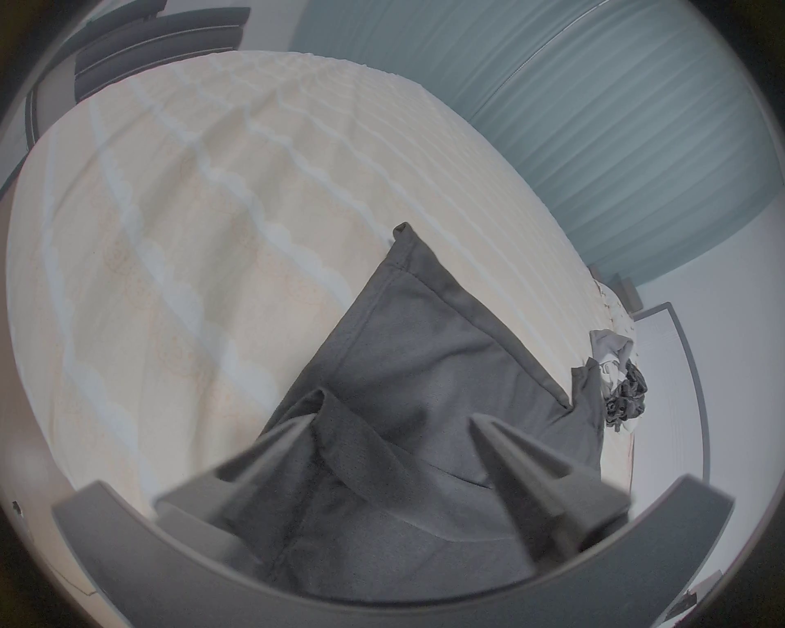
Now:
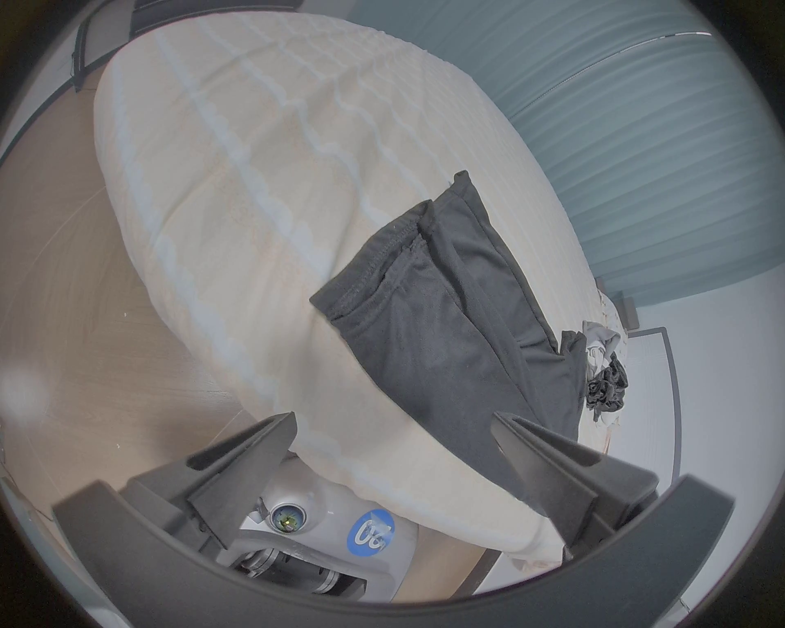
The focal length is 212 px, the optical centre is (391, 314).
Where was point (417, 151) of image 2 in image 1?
[331, 209]
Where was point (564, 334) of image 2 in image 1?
[574, 373]
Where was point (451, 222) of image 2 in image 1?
[395, 319]
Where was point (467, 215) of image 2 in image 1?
[421, 294]
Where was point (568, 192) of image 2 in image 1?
[544, 184]
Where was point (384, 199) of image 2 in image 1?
[263, 339]
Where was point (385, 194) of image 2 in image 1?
[265, 327]
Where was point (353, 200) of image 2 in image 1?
[205, 375]
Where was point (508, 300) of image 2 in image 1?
[498, 394]
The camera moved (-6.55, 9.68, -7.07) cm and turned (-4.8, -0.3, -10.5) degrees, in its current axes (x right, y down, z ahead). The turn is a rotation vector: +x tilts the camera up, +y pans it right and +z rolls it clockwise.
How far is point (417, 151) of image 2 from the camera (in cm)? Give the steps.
Match in image 1: (331, 209)
Lens distortion: too large to triangulate
Depth ≈ 22.8 cm
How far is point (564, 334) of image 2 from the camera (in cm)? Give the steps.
Match in image 1: (574, 373)
Lens distortion: too large to triangulate
Depth ≈ 39.0 cm
